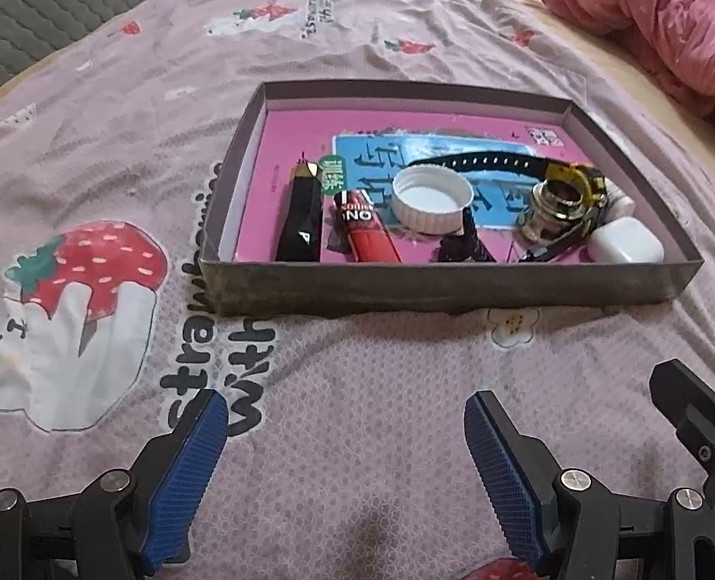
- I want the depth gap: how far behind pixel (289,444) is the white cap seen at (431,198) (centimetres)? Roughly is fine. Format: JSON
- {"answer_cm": 8}
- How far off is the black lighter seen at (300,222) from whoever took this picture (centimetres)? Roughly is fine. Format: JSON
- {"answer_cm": 22}
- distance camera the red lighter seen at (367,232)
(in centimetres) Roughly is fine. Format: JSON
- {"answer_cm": 23}
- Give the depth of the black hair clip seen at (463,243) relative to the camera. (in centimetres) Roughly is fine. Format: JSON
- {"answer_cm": 22}
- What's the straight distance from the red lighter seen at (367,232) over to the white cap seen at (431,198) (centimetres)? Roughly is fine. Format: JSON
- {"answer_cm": 5}
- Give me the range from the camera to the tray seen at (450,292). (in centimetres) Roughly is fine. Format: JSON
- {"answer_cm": 21}
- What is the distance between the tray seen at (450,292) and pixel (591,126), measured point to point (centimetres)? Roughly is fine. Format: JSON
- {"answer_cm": 26}
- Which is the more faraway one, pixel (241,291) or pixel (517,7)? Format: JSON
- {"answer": "pixel (517,7)"}
